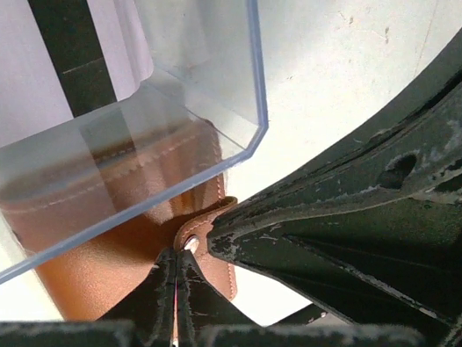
With respect to the gripper tips, the lateral displacement of the silver snap at (x=192, y=242) is 0.006 metres to the right.
